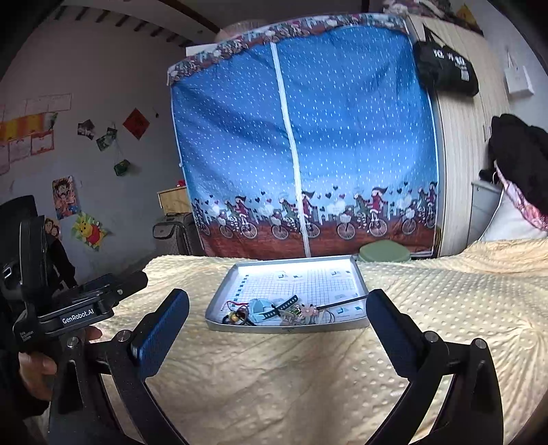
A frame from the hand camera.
[request] I want to know how far the spot at pixel (x=440, y=240) is from the camera.
[reply] 985 mm
[request] I want to know how far the spot at pixel (x=112, y=188) is from the camera.
[reply] 1722 mm
[request] I want to know how far the spot at pixel (x=190, y=136) is from the camera.
[reply] 1176 mm
